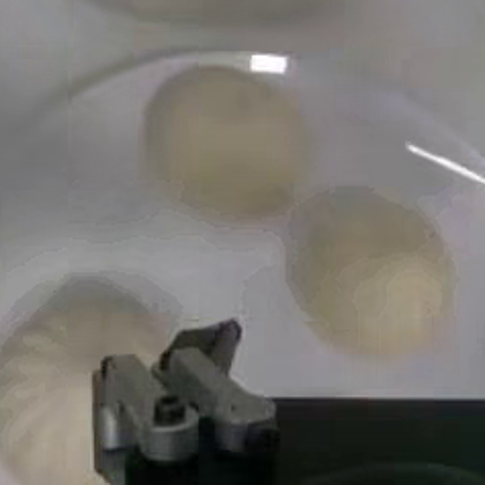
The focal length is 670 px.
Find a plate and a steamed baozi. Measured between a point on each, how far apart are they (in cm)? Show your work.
Plate: at (115, 103), depth ≈ 33.5 cm
Steamed baozi: at (369, 269), depth ≈ 35.8 cm
Offset across the image ≈ 15.4 cm
Depth offset = 35.8 - 33.5 = 2.3 cm
Distance = sqrt(offset across the image^2 + depth offset^2) = sqrt(15.4^2 + 2.3^2) = 15.6 cm
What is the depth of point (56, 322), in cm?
30.2
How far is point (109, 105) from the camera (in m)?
0.334
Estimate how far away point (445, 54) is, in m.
0.435
